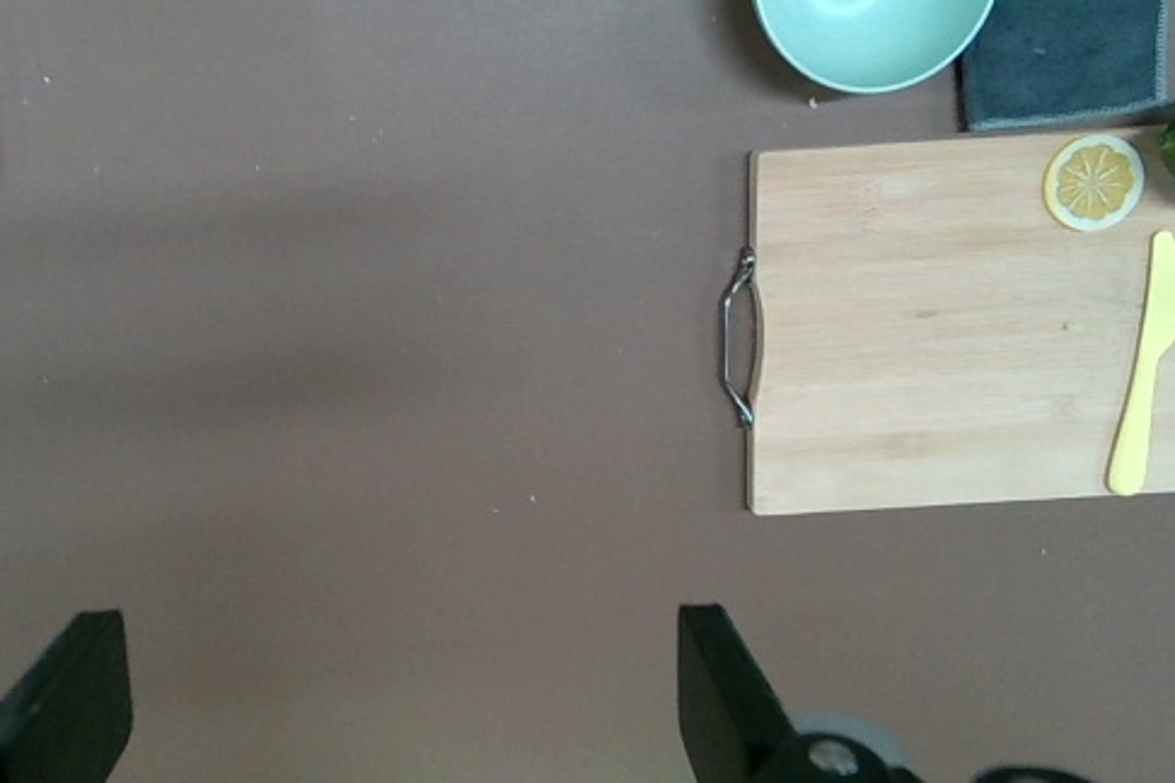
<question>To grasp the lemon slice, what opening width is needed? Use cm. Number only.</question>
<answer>5.9</answer>
